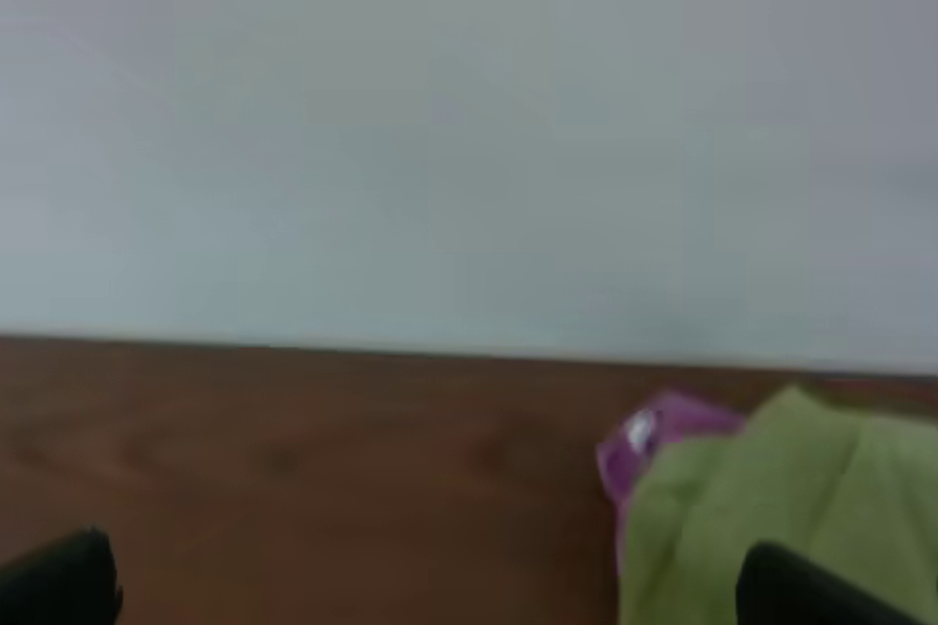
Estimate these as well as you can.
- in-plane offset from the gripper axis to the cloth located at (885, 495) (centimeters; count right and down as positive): (21.3, 11.1)
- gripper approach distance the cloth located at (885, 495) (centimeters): 17.0
